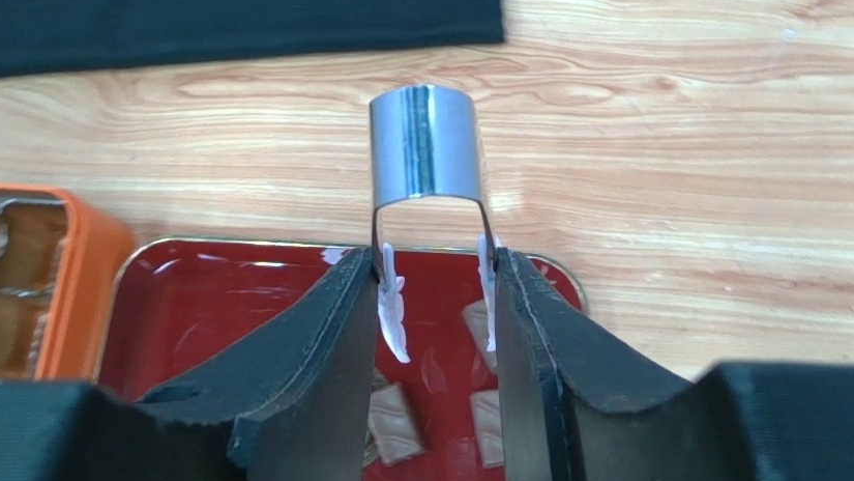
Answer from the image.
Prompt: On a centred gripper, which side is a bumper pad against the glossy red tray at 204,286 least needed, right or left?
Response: right

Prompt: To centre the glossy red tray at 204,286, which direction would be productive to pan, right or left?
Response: left

